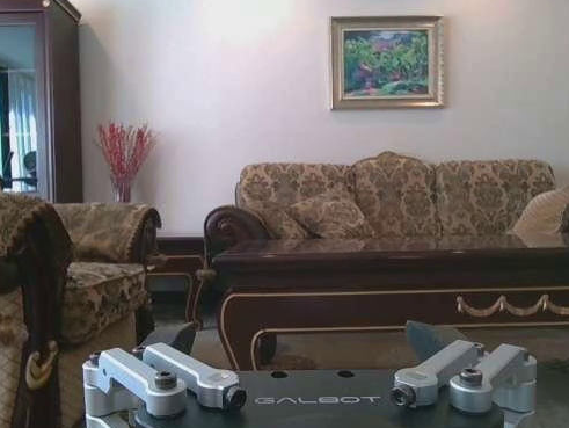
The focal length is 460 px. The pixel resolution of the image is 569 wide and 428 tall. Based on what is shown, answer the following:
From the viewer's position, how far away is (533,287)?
3.790 ft

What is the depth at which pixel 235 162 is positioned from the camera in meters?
3.23

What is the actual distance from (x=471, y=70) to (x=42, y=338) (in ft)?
10.43

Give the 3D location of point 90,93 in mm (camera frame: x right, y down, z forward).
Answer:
(-1377, -856, 3239)

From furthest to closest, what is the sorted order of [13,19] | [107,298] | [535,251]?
[13,19]
[107,298]
[535,251]

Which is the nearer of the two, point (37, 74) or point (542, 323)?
point (542, 323)

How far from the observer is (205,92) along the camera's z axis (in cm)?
324.3

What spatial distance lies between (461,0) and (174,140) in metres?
2.26

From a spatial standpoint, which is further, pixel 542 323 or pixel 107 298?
pixel 107 298

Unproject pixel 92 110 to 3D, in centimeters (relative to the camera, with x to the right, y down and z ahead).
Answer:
(-136.9, -73.2, 323.6)

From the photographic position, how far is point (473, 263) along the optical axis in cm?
114.0

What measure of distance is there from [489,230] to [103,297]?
91.91 inches

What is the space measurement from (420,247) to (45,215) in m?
0.93

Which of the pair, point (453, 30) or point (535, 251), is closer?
point (535, 251)

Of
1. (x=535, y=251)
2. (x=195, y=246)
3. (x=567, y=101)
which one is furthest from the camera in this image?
(x=567, y=101)

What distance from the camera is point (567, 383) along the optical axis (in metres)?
1.57

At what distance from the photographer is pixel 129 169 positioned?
3.09 meters

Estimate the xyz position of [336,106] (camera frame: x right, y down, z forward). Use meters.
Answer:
(0.364, -0.755, 3.238)

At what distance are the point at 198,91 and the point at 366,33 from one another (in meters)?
1.25

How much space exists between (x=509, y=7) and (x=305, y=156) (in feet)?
5.83

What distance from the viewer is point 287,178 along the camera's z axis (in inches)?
115.53

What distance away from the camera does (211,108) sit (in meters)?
3.24

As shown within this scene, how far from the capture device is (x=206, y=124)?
10.629 ft
